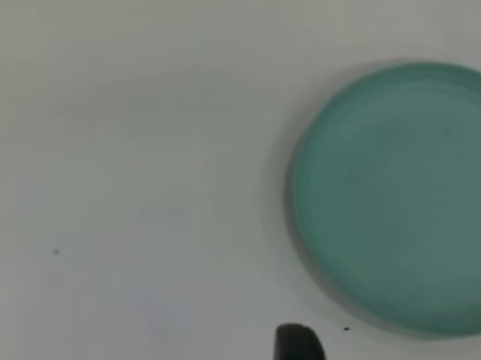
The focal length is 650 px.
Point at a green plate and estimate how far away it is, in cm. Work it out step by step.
Position in the image: (410, 177)
Endpoints: (411, 64), (411, 328)
Apparent size = 328 - 64 = 264 px
Actual size ~ 19.5 cm
Distance = focal length * actual size / apparent size = 650 * 19.5 / 264 = 48.0 cm
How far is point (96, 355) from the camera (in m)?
0.449
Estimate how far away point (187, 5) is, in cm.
52.0
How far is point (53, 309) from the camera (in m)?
0.457
